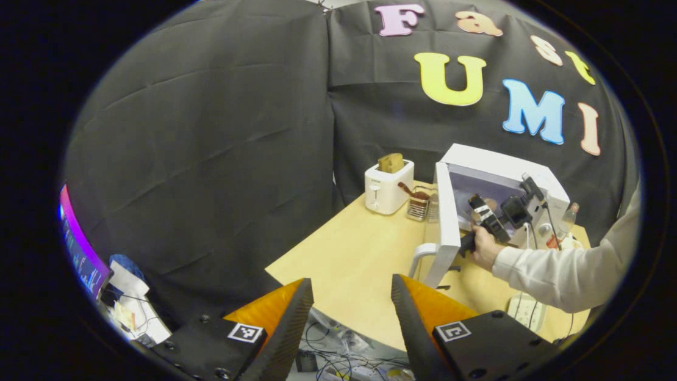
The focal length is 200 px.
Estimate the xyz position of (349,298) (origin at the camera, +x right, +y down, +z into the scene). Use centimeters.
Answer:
(2.4, 30.0, 40.8)

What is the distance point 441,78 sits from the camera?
0.688 m

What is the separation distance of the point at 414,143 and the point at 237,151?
2.746 ft

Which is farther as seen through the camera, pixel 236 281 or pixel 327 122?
pixel 327 122

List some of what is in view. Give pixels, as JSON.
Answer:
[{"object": "white sleeve", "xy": [565, 273]}]

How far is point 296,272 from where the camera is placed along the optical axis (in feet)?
1.629

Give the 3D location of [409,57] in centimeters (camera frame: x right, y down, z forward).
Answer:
(33.8, -76.1, 70.6)

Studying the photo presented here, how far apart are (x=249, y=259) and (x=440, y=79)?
4.469ft

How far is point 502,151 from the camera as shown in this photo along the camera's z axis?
2.243 feet

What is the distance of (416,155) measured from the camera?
943mm

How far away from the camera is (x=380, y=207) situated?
700mm

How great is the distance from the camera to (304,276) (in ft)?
1.580

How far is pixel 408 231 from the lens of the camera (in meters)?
0.614

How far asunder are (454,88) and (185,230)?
137.3 centimetres

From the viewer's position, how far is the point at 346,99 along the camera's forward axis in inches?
38.82

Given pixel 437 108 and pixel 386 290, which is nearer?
pixel 386 290

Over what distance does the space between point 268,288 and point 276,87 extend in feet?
3.925

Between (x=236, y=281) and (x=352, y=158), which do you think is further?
(x=352, y=158)
